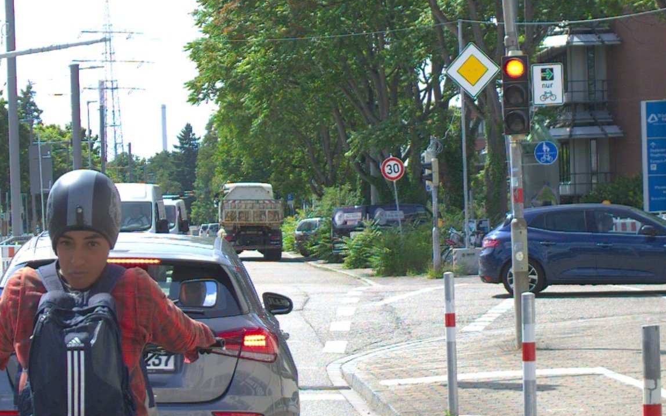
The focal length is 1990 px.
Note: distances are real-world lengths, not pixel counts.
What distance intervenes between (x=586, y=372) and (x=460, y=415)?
3389 mm

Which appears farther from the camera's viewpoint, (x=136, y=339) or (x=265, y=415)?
(x=265, y=415)

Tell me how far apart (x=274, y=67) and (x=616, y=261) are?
138 feet

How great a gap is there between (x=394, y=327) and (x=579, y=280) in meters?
6.03

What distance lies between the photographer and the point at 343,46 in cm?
6560

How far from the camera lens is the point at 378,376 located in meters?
18.3

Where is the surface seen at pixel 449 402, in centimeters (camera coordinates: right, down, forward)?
(92, 151, 1561)

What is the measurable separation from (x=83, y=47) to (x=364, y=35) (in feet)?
65.9

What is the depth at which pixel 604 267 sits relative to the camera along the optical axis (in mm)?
31109

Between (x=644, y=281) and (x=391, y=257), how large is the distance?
68.8 ft

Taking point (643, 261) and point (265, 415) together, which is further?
point (643, 261)

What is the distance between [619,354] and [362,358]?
3.44 meters

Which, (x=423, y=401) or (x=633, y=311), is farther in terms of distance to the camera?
(x=633, y=311)

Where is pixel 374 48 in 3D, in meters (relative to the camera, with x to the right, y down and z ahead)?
(1.56, -5.95, 74.93)

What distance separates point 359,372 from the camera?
20197 mm

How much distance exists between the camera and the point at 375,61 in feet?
248

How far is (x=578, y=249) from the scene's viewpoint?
102ft

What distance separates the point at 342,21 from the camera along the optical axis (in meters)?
65.4

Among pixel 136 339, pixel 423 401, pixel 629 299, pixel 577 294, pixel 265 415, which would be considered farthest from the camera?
pixel 577 294

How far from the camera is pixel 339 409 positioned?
16.3 metres

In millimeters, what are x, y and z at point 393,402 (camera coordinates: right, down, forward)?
(489, 1579, 16195)

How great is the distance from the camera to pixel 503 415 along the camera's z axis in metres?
14.2

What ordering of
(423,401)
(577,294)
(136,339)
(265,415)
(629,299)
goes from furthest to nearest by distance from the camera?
(577,294)
(629,299)
(423,401)
(265,415)
(136,339)
